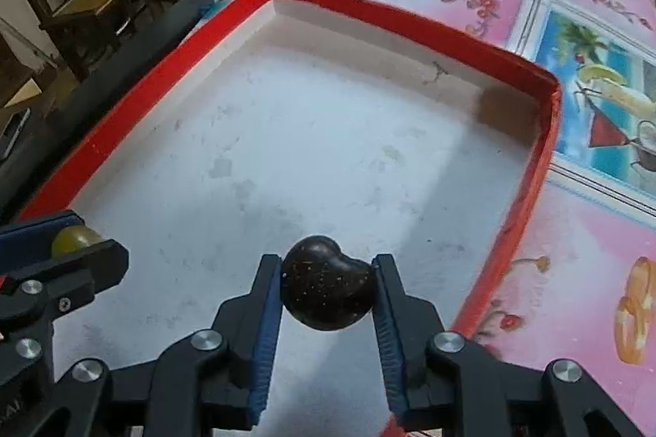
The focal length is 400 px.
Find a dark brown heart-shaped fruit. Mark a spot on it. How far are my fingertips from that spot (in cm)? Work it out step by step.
Where the fingertips would meet: pixel (327, 277), depth ≈ 12.9 cm
Dark brown heart-shaped fruit: pixel (327, 292), depth ≈ 10.6 cm
Forward = object depth − fingertip depth = 10.6 − 12.9 = -2.3 cm
Right of the fingertips ≈ 0.0 cm
Down from the fingertips ≈ -0.2 cm
Distance = √(forward² + right² + down²) = √((-2.3)² + 0.0² + (-0.2)²) = 2.3 cm
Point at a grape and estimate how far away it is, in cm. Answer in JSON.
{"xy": [75, 240], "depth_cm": 13.2}
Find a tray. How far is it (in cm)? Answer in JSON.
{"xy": [405, 20], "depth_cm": 20.6}
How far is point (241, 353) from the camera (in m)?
0.07
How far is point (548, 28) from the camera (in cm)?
22.5
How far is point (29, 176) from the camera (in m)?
0.23
